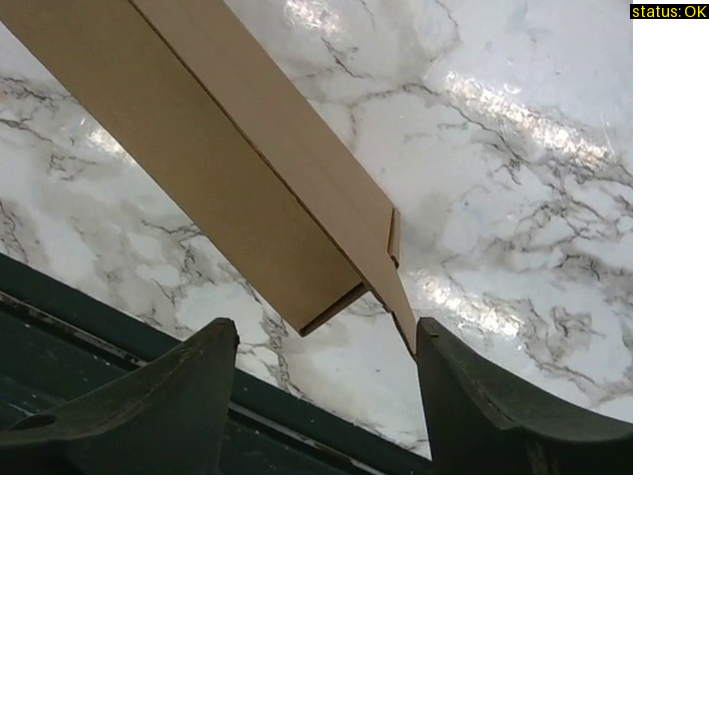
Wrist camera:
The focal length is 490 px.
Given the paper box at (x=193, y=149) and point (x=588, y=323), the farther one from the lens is point (x=588, y=323).
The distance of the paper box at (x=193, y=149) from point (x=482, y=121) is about 15.4 cm.
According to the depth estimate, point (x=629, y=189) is 25.6 cm from the camera.
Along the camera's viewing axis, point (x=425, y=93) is 25.8 cm out.
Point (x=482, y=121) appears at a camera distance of 25.8 cm.
